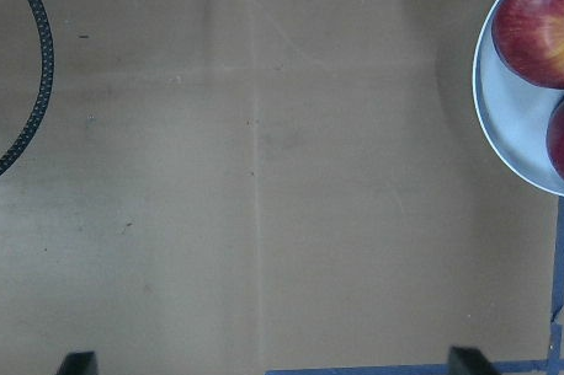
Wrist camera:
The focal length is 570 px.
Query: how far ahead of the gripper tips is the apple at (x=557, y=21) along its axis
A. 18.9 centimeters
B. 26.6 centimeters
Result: A
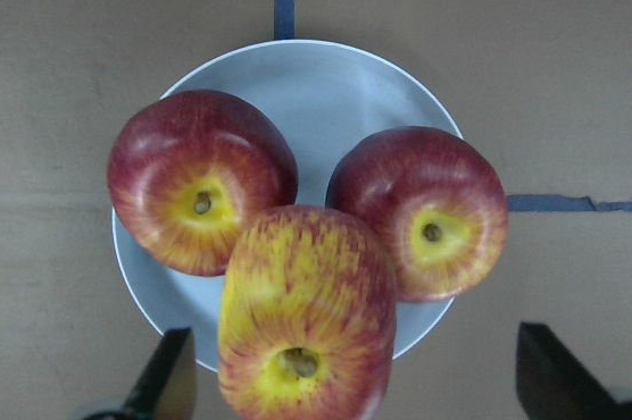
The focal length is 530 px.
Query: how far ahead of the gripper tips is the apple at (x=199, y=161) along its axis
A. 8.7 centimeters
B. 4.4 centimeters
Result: B
